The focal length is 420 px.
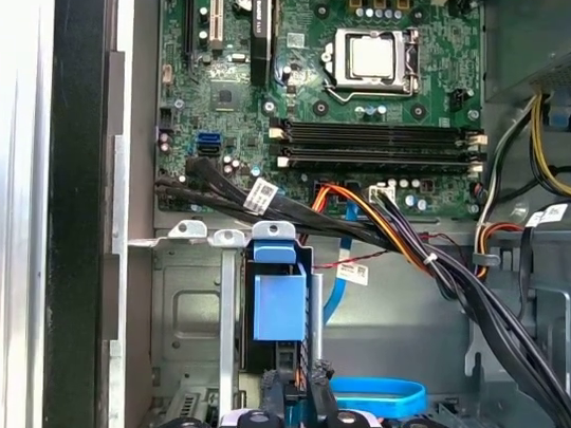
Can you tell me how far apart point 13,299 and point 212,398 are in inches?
6.70

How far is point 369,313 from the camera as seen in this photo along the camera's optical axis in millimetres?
332

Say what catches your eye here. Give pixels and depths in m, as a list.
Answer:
- disk [279, 306]: 0.168 m
- motherboard [354, 93]: 0.319 m

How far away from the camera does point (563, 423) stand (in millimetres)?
203

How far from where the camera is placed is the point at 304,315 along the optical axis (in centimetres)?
17.0

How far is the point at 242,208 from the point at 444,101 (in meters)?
0.186

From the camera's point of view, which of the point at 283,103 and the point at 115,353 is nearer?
the point at 115,353

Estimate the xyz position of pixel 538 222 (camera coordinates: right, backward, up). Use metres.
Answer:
(0.154, -0.260, -0.005)

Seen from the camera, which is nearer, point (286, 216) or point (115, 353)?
point (115, 353)

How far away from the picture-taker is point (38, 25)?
0.320 metres

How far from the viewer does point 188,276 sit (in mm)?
315

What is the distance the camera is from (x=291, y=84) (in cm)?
31.7

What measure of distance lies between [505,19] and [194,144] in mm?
249

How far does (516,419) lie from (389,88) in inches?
9.76

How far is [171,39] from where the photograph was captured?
12.21 inches

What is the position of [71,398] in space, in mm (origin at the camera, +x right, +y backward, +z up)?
(-76, -142, -65)

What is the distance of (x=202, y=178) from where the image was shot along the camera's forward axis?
0.260m

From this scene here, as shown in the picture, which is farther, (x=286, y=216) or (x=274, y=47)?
(x=274, y=47)
